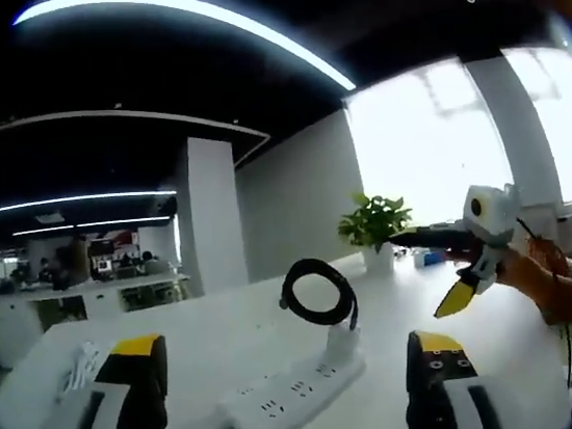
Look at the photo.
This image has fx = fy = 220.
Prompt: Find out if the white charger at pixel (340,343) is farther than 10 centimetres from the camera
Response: Yes.

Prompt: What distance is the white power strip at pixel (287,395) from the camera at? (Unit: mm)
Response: Estimated at 183 millimetres.

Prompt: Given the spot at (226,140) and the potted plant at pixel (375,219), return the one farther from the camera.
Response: The spot at (226,140).

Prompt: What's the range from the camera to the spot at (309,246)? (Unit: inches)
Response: Somewhere near 119.1 inches.

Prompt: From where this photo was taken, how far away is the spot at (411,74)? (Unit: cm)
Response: The spot at (411,74) sits about 185.3 centimetres away.

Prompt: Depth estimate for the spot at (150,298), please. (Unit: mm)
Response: About 3099 millimetres from the camera.

